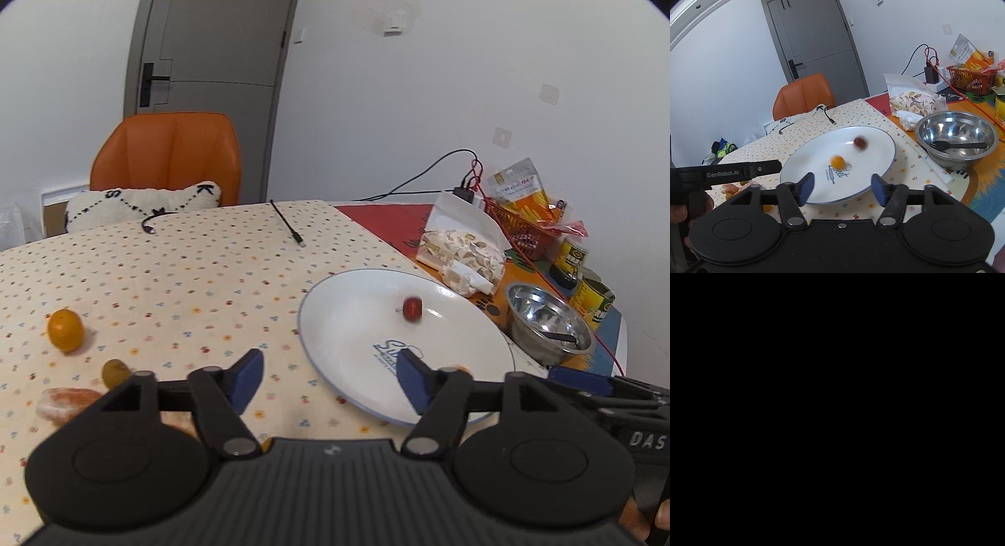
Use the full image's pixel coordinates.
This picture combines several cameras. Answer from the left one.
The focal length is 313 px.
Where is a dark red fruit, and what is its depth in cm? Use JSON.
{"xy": [411, 308], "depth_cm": 32.1}
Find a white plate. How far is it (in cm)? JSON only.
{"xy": [352, 294], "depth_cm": 32.3}
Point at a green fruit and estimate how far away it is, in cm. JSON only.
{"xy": [114, 372], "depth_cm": 18.3}
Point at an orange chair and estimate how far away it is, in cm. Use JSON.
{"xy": [167, 158], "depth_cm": 78.0}
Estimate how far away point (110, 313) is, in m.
0.259
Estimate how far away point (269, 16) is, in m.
1.246
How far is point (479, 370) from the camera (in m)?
0.267
